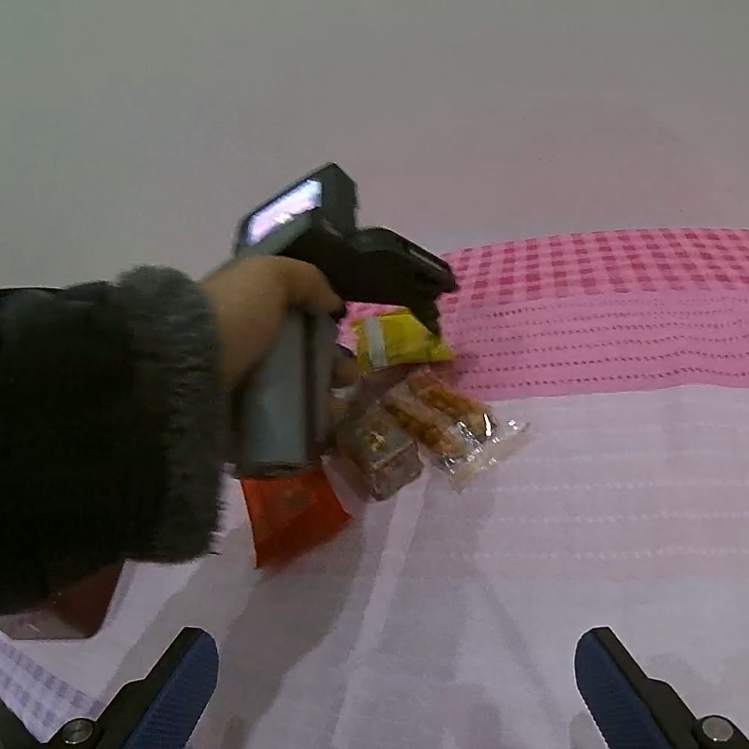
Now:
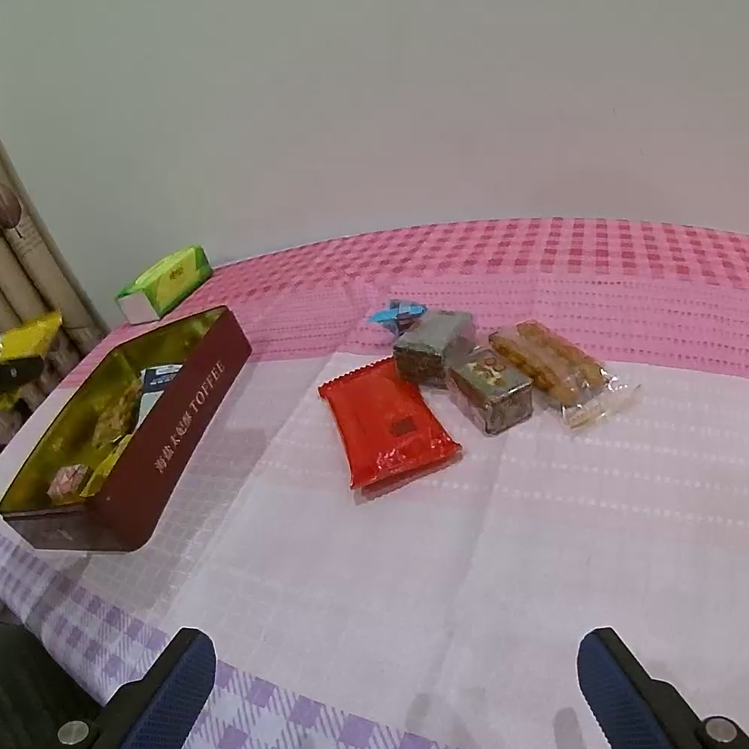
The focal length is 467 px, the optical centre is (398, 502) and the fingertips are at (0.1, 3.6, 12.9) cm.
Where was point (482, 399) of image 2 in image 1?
[367, 466]
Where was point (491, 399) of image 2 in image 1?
[373, 465]
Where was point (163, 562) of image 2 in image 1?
[114, 646]
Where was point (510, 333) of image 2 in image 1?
[399, 389]
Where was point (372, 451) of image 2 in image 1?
[273, 528]
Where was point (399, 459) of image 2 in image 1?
[297, 534]
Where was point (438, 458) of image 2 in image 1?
[331, 529]
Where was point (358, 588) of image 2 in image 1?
[260, 662]
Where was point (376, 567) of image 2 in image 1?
[278, 641]
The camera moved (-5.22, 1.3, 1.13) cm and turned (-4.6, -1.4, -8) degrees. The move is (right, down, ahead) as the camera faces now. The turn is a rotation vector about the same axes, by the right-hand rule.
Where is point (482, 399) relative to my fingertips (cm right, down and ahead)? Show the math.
Same point in image 1: (367, 466)
Lens distortion: small
Without the rotation = (367, 466) rotated by (4.6, 1.4, 8) degrees = (386, 425)
Disparity in x = 386 - 482 = -96 px
Pixels from centre = 386 - 398 = -12 px
Depth = (focal length × move right - pixels from centre × move ahead) / disparity = (467 × (-5.22) - (-12) × 1.13) / (-96) = (-2437.74 - (-13.56)) / (-96) = -2424.18 / (-96) = 25.3 cm
Right of the camera ≈ 4.7 cm
Down from the camera ≈ -5.7 cm
Offset = (right, down, depth) - fingertips = (4.7, -5.7, 25.3) - (0.1, 3.6, 12.9) = (4.6, -9.3, 12.4) cm
Between the fingers? no
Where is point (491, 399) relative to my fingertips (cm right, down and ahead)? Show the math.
Same point in image 1: (373, 465)
Lens distortion: small
Without the rotation = (373, 465) rotated by (4.6, 1.4, 8) degrees = (392, 425)
Disparity in x = 392 - 491 = -99 px
Pixels from centre = 392 - 398 = -6 px
Depth = (focal length × move right - pixels from centre × move ahead) / disparity = (467 × (-5.22) - (-6) × 1.13) / (-99) = (-2437.74 - (-6.78)) / (-99) = -2430.96 / (-99) = 24.6 cm
Right of the camera ≈ 5.1 cm
Down from the camera ≈ -5.6 cm
Offset = (right, down, depth) - fingertips = (5.1, -5.6, 24.6) - (0.1, 3.6, 12.9) = (5.0, -9.2, 11.7) cm
Between the fingers? no
